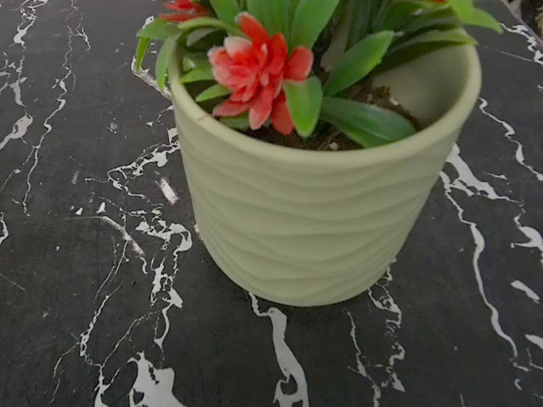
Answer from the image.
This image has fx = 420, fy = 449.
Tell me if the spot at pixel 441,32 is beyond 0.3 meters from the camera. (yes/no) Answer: No.
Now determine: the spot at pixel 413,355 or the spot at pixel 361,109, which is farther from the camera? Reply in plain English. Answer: In this photo, of the spot at pixel 413,355 and the spot at pixel 361,109, the more distant one is the spot at pixel 413,355.
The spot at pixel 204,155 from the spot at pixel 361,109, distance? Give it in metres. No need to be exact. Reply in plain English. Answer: The Euclidean distance from the spot at pixel 204,155 to the spot at pixel 361,109 measures 0.05 meters.
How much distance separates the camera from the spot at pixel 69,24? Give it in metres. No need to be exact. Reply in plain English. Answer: The camera sees the spot at pixel 69,24 at a depth of 0.33 meters.
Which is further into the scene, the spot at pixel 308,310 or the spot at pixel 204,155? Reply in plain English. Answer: Of the spot at pixel 308,310 and the spot at pixel 204,155, the more distant from the viewpoint is the spot at pixel 308,310.
